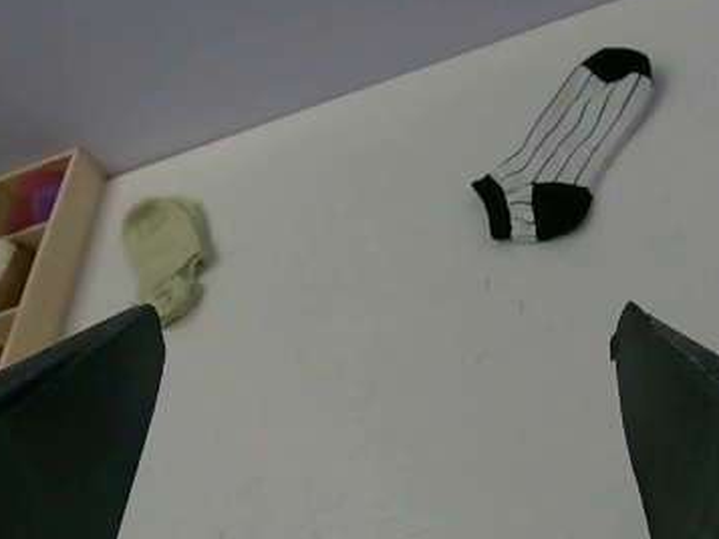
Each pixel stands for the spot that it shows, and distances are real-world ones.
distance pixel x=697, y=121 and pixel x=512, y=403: Around 27.4 cm.
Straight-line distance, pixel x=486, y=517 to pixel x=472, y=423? Around 6.5 cm.
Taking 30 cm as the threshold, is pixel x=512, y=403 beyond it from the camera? Yes.
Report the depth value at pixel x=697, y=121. Around 60.2 cm.
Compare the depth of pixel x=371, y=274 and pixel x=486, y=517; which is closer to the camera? Pixel x=486, y=517.
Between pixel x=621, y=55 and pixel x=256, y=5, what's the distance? Around 34.1 cm.
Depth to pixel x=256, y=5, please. Around 74.7 cm.
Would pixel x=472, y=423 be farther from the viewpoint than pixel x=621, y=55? No.
